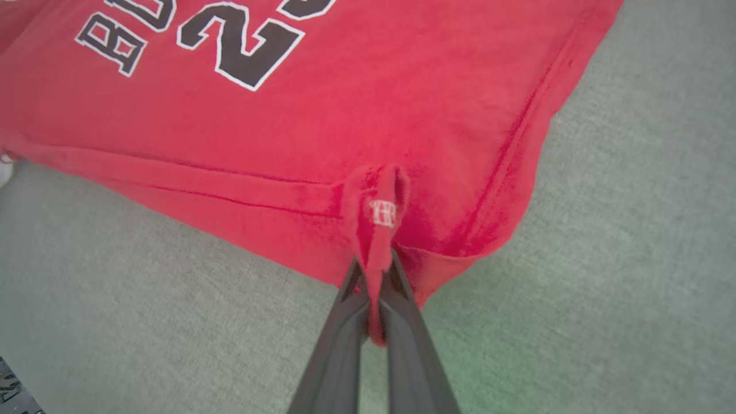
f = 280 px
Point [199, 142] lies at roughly 14.9 cm from the camera.
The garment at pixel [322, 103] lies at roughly 14.4 cm from the camera.
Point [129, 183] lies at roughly 15.2 cm from the camera.
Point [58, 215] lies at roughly 17.5 cm from the camera.
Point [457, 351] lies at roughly 12.2 cm from the camera.
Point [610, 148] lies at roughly 13.4 cm from the camera.
